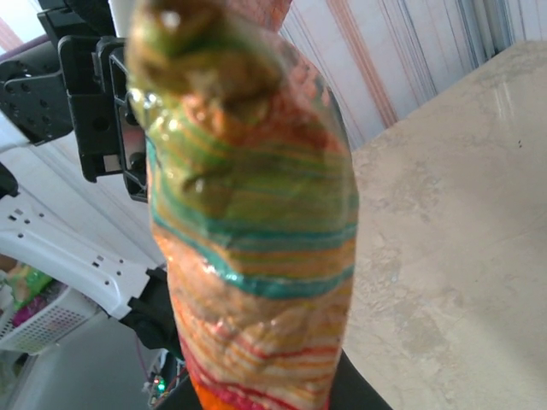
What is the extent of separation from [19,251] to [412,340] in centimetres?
43.7

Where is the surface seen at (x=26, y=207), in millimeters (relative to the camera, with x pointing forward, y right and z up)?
(385, -283, -6)

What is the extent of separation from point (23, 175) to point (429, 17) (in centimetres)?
88.0

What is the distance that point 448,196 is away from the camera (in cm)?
47.4

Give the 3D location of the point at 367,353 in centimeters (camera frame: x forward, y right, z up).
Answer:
(37.4, 10.7, -16.8)

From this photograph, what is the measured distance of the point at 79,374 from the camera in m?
0.65

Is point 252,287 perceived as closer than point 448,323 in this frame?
Yes

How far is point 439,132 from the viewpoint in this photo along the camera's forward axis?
1.946 feet

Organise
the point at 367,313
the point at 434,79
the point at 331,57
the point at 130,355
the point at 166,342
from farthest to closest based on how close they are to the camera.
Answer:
the point at 434,79 > the point at 331,57 > the point at 130,355 > the point at 166,342 > the point at 367,313

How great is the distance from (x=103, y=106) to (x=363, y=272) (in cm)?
39.7

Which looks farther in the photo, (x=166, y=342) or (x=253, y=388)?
(x=166, y=342)

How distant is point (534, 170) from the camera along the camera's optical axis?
427 millimetres

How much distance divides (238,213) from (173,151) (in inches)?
0.65

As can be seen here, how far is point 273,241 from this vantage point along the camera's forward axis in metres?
0.07

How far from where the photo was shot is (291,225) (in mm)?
68

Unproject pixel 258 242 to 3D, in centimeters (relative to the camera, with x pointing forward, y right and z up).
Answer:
(6.6, -0.3, -0.8)

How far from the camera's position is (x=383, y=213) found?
523 millimetres

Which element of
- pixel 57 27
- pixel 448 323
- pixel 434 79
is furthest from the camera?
pixel 434 79

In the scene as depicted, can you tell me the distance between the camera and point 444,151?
54.9 centimetres

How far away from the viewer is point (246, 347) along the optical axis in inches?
2.69

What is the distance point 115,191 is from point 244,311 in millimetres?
728

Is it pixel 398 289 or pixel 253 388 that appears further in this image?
pixel 398 289

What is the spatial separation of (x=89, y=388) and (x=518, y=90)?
35.89 inches
